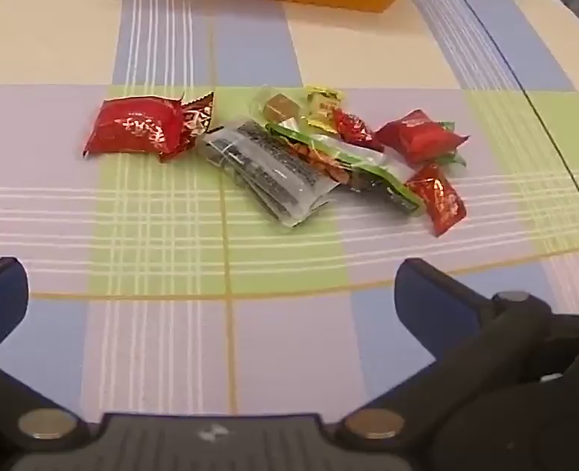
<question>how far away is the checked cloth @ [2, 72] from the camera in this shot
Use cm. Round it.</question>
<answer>The camera is 37 cm from the checked cloth @ [2, 72].</answer>
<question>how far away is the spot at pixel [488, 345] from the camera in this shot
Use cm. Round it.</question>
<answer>The camera is 8 cm from the spot at pixel [488, 345].</answer>
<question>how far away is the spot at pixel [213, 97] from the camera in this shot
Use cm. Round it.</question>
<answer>The camera is 37 cm from the spot at pixel [213, 97].</answer>
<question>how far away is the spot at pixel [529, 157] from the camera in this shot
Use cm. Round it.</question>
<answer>The camera is 43 cm from the spot at pixel [529, 157].</answer>
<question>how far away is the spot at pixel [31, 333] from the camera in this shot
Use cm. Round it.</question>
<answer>The camera is 28 cm from the spot at pixel [31, 333].</answer>
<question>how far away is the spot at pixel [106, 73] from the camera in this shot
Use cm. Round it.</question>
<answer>The camera is 39 cm from the spot at pixel [106, 73].</answer>
